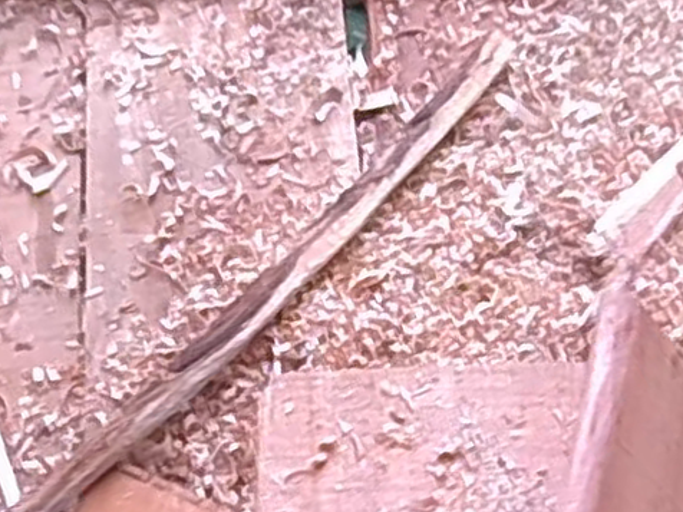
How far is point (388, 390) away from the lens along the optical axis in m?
0.399

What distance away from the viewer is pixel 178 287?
589mm

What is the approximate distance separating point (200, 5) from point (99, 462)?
31.9cm

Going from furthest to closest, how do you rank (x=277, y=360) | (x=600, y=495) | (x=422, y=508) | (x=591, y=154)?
(x=591, y=154), (x=277, y=360), (x=422, y=508), (x=600, y=495)

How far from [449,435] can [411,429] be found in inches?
0.62

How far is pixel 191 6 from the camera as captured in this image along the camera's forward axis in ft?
2.172

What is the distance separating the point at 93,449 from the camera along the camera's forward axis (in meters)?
0.528

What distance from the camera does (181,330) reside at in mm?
578

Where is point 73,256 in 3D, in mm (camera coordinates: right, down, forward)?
(-167, 0, 598)

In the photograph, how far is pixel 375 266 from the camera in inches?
23.30

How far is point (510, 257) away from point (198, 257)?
0.194m

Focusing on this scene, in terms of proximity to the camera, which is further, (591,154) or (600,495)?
(591,154)

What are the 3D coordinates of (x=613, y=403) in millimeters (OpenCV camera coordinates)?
(86, 47, 303)

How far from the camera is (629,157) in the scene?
622 mm

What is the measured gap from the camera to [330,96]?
0.637 m

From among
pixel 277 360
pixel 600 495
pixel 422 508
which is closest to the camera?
pixel 600 495

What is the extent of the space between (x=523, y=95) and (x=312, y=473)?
35.3 centimetres

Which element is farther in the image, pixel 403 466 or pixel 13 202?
pixel 13 202

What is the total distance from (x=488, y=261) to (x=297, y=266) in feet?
0.392

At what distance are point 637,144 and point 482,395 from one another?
0.293 meters

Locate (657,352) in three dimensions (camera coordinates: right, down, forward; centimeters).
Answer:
(10.7, 3.2, 32.3)

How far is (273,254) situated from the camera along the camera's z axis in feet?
1.965
